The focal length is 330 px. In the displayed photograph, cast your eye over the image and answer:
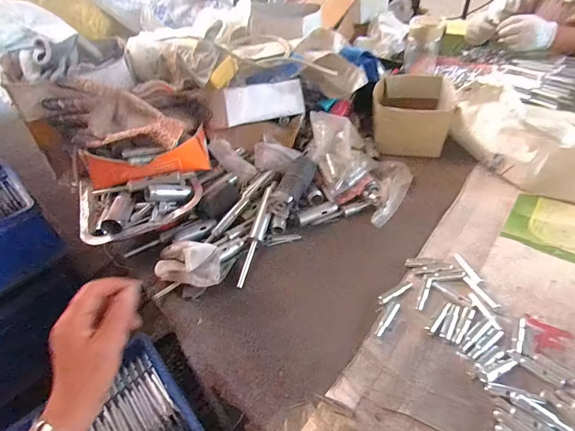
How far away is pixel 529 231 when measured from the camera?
48.9cm

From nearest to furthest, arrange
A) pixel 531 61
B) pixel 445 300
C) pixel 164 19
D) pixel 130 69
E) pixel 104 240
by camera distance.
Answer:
pixel 445 300, pixel 104 240, pixel 130 69, pixel 531 61, pixel 164 19

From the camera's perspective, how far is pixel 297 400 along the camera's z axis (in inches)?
13.40

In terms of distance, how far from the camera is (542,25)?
0.833 m

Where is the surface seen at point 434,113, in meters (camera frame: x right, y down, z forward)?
(0.262, -0.182, 0.585)

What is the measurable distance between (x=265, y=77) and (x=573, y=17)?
1052 millimetres

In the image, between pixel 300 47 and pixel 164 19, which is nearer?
pixel 300 47

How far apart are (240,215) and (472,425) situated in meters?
0.389

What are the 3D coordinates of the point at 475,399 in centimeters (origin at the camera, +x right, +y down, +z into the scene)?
(18.9, 18.5, 32.9)

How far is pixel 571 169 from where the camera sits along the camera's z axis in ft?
1.660

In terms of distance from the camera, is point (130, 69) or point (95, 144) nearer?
point (95, 144)

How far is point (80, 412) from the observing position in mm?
320

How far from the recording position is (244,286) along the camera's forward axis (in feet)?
1.474

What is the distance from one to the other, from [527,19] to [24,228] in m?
1.253

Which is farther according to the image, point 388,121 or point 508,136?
point 388,121

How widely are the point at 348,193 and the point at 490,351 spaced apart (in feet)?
0.939

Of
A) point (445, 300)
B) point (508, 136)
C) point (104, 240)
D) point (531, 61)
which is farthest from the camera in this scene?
point (531, 61)

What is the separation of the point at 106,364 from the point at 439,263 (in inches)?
16.57

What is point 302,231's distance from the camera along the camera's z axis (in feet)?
1.713

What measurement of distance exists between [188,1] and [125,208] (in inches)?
82.58

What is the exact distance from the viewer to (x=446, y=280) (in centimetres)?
43.1

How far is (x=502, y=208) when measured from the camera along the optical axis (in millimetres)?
523

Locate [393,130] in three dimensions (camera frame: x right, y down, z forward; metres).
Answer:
(0.197, -0.158, 0.609)
